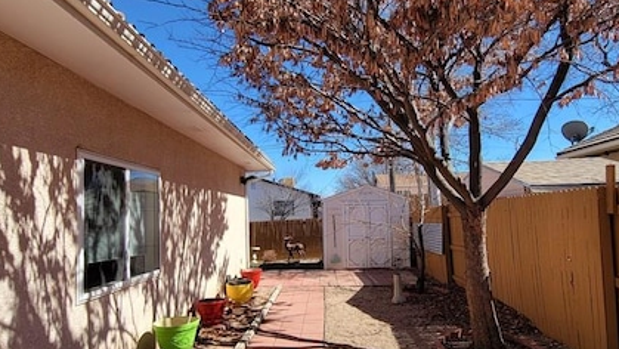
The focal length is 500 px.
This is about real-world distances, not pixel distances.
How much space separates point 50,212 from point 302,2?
318 centimetres

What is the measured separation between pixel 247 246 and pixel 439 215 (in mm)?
5527

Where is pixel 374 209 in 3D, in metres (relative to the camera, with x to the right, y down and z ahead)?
(2.05, 1.10, 15.62)

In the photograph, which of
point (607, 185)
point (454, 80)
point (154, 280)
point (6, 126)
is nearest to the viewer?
point (6, 126)

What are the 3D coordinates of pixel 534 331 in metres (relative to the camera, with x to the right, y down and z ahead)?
(3.06, 2.14, 6.65)

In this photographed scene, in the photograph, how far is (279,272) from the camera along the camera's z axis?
50.2 feet

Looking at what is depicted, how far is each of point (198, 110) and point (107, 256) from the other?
1.99 meters

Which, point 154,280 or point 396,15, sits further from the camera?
point 154,280

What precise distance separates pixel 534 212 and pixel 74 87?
5800 millimetres

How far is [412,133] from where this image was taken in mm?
6064

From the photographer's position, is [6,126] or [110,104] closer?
[6,126]

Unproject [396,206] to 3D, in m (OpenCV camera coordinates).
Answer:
(2.73, 1.00, 15.51)

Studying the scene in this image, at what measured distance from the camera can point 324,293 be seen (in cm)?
1082

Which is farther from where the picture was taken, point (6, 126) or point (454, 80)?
point (454, 80)

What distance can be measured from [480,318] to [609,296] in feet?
4.46

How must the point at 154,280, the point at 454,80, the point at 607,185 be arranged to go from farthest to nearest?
1. the point at 454,80
2. the point at 154,280
3. the point at 607,185

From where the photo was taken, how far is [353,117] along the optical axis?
7.76m

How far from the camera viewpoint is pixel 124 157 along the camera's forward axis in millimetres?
5481

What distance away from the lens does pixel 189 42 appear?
656 cm

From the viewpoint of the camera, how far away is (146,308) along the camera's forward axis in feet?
19.8

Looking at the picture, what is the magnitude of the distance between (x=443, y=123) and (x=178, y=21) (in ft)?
12.0

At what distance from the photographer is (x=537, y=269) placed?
265 inches

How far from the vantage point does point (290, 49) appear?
5700 millimetres
